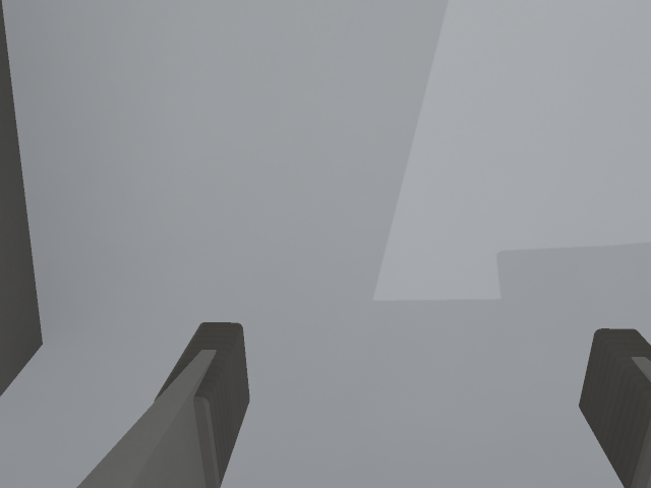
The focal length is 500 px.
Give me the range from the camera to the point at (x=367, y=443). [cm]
15.9 centimetres.
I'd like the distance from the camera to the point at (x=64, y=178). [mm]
119 millimetres.
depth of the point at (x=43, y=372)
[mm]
147 millimetres.
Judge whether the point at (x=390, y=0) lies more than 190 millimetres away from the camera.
No.
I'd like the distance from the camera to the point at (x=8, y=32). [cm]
10.4 centimetres.
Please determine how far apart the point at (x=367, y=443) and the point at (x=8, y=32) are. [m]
0.142 metres.
